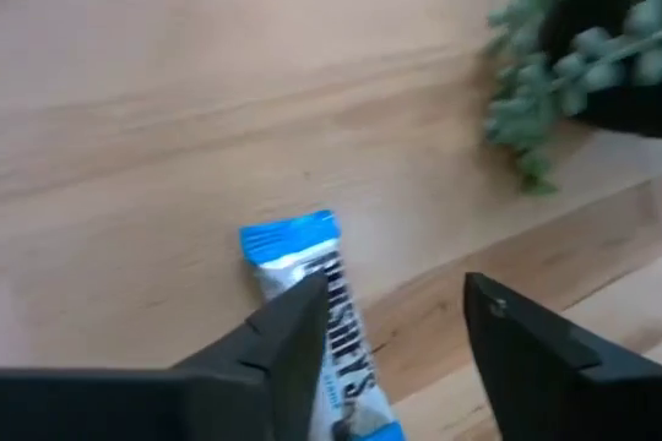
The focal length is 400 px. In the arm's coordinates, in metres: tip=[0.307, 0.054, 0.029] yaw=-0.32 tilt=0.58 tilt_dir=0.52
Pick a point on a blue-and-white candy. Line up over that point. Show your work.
Blue-and-white candy: at (291, 243)
Where the gripper would land: (347, 282)
Gap right in the picture: about -0.024 m
Gap up in the picture: about 0.014 m
Picture right, in the arm's axes = (cos(yaw), sin(yaw)) = (cos(-0.32), sin(-0.32)) = (0.949, -0.315)
Picture up, in the arm's axes = (-sin(yaw), cos(yaw)) = (0.315, 0.949)
Move = gap right * picture right + gap up * picture up = -0.024 * (0.949, -0.315) + 0.014 * (0.315, 0.949) = (-0.018, 0.021) m
Target = tip + move = (0.307, 0.054) + (-0.018, 0.021) = (0.289, 0.075) m
Length of the move = sqrt((-0.018)^2 + 0.021^2) = 0.028 m
Lined up already (within 0.02 m)? 0.028 >= 0.02, so no
